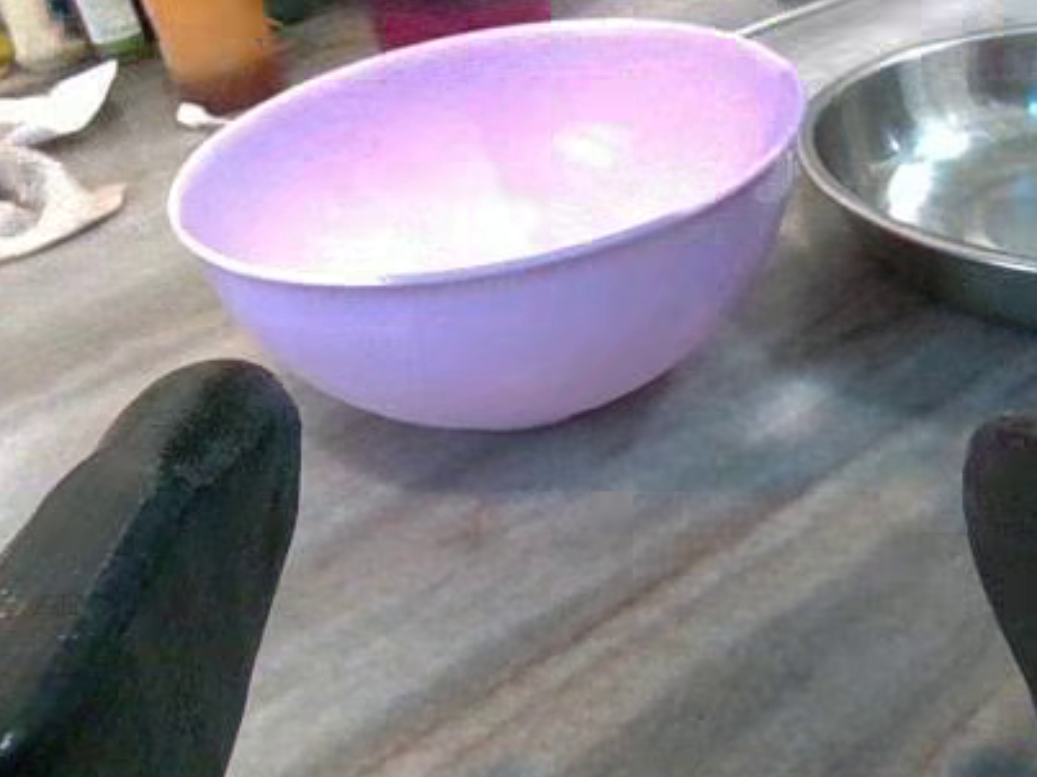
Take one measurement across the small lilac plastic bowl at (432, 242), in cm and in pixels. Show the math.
Real size ≈ 11.4 cm
Edge pixels: (216, 281), (793, 179)
Size in the image = √((793 - 216)² + (281 - 179)²) = 586 px
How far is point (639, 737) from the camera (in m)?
0.167
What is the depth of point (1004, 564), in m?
0.095
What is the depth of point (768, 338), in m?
0.252
